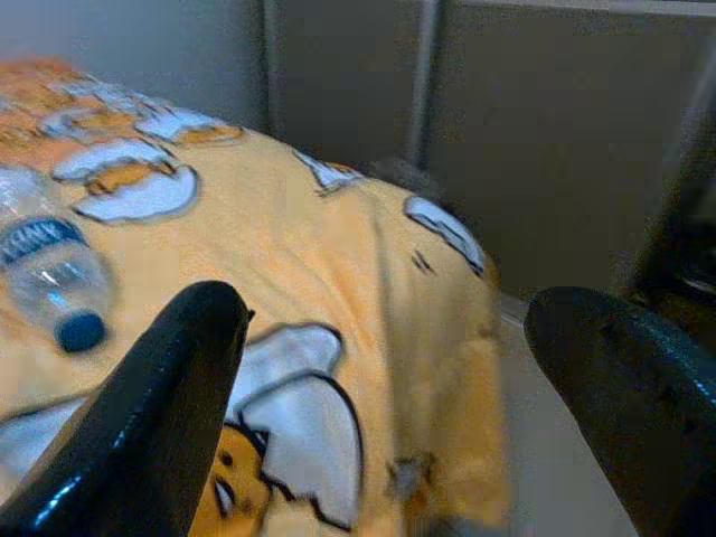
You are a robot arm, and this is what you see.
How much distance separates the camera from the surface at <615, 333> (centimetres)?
7.3 cm.
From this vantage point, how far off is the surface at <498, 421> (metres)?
0.507 m.
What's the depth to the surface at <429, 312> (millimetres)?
404 mm.
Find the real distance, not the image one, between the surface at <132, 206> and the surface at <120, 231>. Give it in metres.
0.051 m.
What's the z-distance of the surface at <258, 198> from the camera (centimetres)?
46.9 cm.
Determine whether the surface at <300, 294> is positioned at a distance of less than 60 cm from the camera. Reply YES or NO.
YES.
